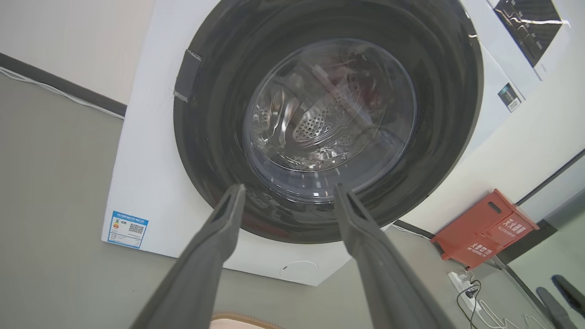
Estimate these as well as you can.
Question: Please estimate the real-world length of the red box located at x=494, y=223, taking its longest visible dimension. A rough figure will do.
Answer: 0.41 meters end to end.

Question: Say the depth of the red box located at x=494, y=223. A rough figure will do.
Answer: About 1.04 meters from the camera.

